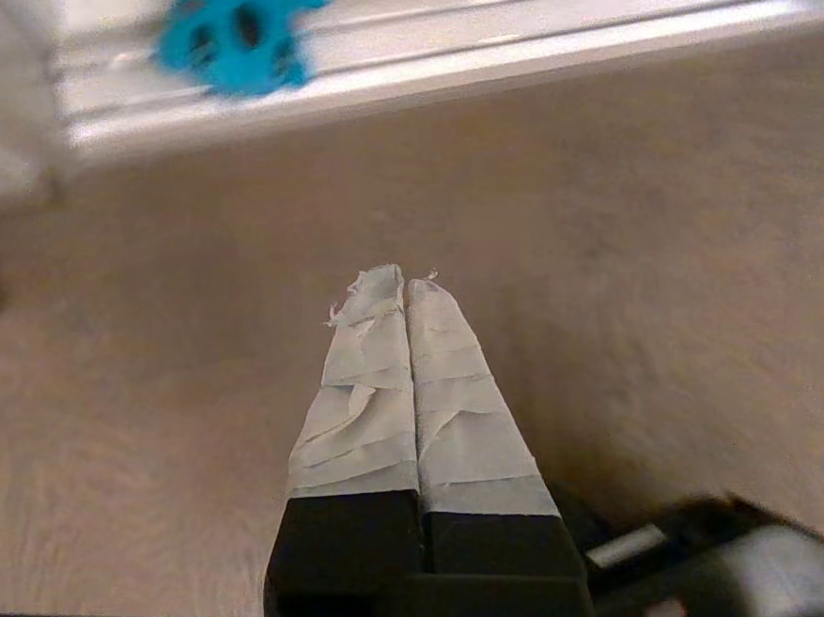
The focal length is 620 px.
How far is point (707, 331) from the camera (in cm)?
75.0
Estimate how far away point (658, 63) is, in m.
0.73
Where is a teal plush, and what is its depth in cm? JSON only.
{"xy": [237, 31], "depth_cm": 48.9}
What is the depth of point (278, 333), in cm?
63.4
